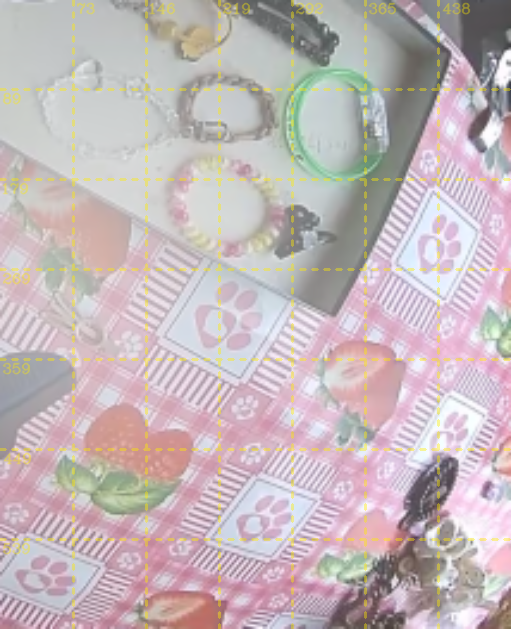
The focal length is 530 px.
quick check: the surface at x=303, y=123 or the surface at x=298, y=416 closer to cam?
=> The surface at x=303, y=123
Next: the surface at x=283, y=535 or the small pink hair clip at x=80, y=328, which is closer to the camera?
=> The small pink hair clip at x=80, y=328
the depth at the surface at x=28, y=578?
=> 0.359 m
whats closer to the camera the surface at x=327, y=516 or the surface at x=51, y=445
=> The surface at x=51, y=445
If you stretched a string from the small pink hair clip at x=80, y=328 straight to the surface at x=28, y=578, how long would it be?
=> 0.224 m
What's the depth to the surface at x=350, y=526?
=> 0.446 m
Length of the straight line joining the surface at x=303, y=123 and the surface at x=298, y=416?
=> 0.213 m
